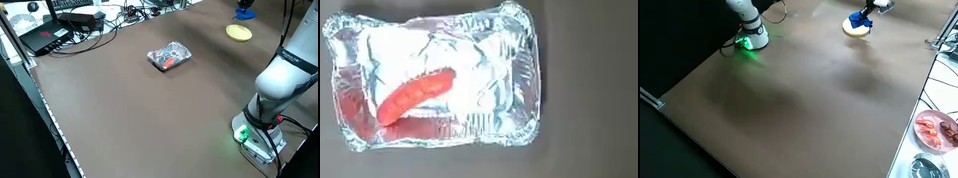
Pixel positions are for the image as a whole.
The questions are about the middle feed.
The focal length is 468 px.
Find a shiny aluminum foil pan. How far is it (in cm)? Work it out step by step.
Pixel: (510, 42)
Endpoints: (332, 86), (539, 71)
Size in the image = sqrt((539 - 332)**2 + (86 - 71)**2) = 208 px
Physical size ~ 22.9 cm
Depth = focal length * physical size / size in the image = 468 * 22.9 / 208 = 51.5 cm
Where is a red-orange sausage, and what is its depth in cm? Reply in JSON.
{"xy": [416, 97], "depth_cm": 53.2}
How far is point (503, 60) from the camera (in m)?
0.525
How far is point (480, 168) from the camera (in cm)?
56.8
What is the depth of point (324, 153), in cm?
56.9
